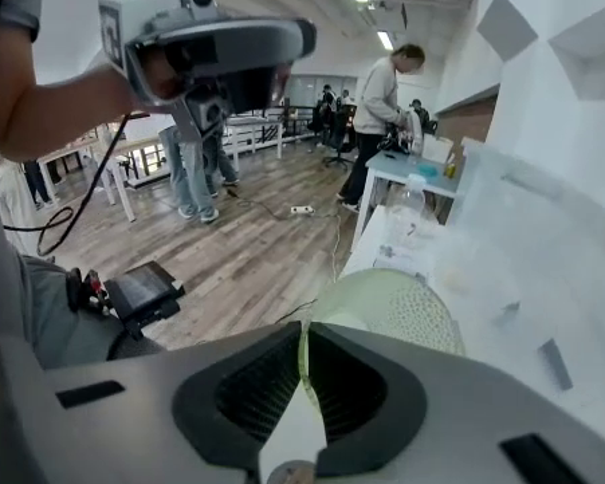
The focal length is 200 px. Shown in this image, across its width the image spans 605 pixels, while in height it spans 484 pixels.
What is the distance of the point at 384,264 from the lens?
399 mm

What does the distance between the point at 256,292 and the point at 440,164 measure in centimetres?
174.7

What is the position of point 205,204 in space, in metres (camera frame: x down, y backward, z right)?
(-0.360, -1.845, -0.942)

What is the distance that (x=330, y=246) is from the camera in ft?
5.777

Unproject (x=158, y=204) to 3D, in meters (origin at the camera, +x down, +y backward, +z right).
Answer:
(-0.448, -2.170, -1.768)

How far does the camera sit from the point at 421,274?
0.394 meters

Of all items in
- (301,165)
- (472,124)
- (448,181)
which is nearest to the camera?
(448,181)

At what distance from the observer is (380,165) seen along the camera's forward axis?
1.240 meters

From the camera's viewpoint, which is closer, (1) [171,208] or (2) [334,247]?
(2) [334,247]

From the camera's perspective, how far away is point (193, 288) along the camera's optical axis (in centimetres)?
129.0

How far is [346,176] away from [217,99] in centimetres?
336.0

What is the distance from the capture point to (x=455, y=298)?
33.9 centimetres

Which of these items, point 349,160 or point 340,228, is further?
point 349,160

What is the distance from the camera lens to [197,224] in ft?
6.178

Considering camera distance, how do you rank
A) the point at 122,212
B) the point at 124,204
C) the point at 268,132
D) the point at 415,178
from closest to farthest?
the point at 415,178 → the point at 124,204 → the point at 122,212 → the point at 268,132

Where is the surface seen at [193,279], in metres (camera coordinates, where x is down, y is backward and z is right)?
(0.275, -1.352, -0.780)

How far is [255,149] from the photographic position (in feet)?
13.912

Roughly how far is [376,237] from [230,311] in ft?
3.375

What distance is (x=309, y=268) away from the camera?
5.003 feet

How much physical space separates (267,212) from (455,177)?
5.731 feet

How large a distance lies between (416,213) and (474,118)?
6.224 feet

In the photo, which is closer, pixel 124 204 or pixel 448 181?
pixel 448 181

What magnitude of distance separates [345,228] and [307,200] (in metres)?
0.688
